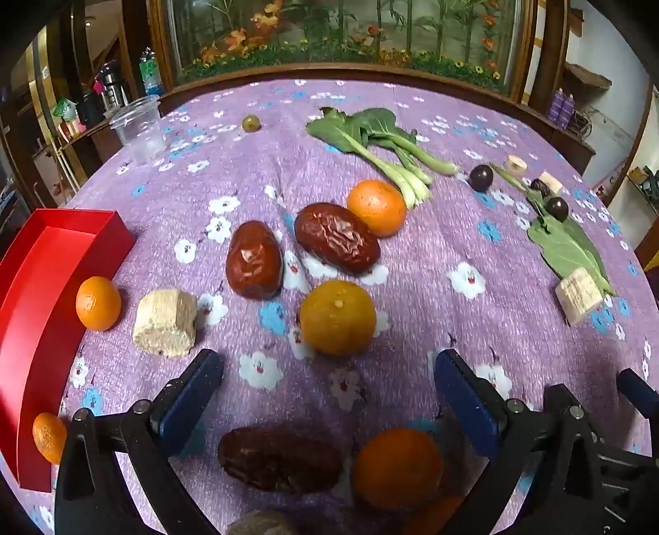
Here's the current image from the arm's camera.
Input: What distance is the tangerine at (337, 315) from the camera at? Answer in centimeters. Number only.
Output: 9.8
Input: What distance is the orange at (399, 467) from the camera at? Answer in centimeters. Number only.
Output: 6.6
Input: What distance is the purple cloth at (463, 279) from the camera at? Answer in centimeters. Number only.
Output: 13.8
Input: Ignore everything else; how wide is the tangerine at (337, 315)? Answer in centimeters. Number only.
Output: 3.2
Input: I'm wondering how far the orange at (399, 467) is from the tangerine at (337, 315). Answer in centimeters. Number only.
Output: 6.3
